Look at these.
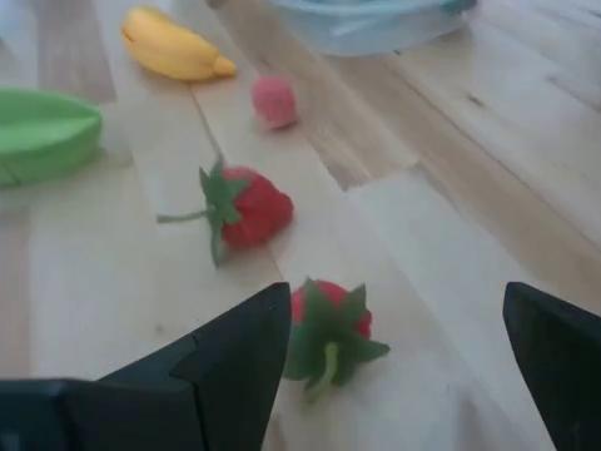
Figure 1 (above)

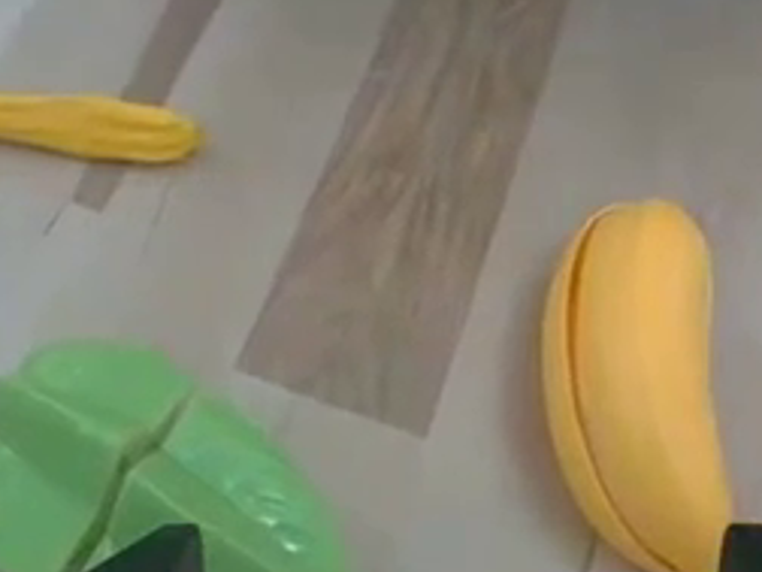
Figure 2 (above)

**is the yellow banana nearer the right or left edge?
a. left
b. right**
b

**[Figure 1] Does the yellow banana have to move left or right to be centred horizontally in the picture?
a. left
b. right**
b

